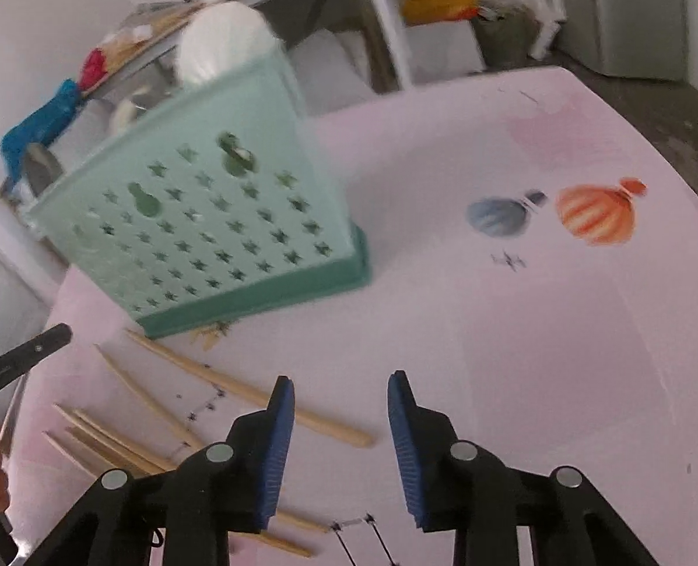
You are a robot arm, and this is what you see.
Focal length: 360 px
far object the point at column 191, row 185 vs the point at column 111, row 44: The point at column 111, row 44
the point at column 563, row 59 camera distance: 1446 millimeters
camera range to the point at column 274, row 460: 78 millimeters
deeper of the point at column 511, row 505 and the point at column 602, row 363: The point at column 602, row 363
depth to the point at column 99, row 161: 140 millimeters
